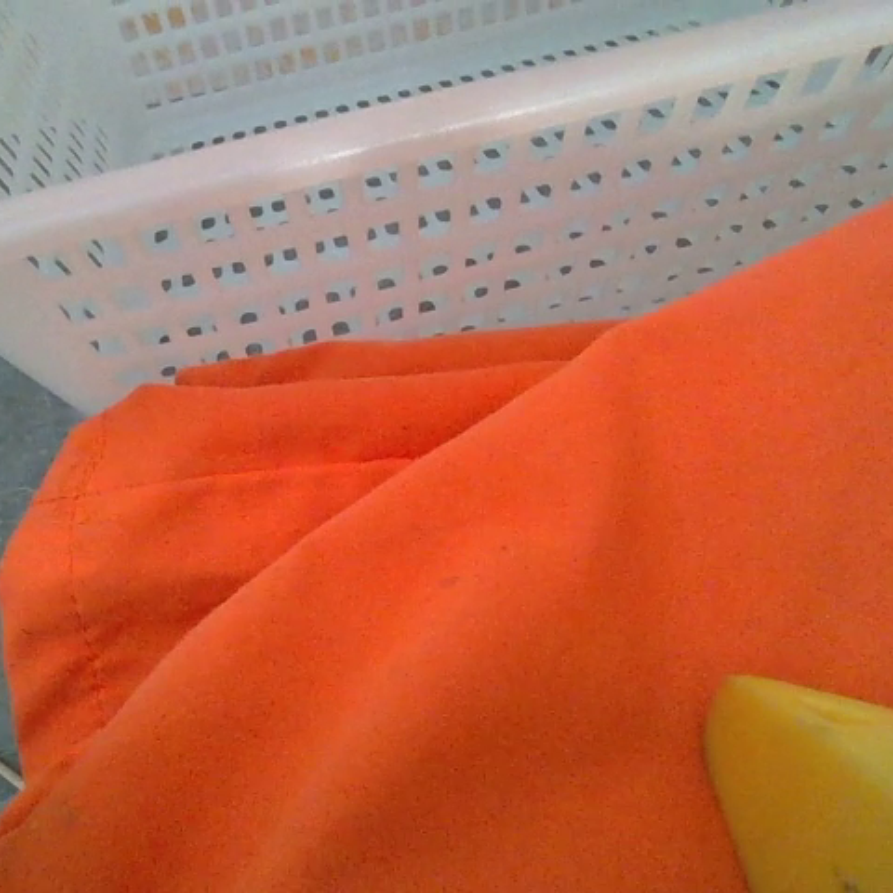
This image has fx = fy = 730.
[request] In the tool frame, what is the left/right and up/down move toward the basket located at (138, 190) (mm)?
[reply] Left by 32 mm, then up by 58 mm
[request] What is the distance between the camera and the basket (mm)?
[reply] 113 mm
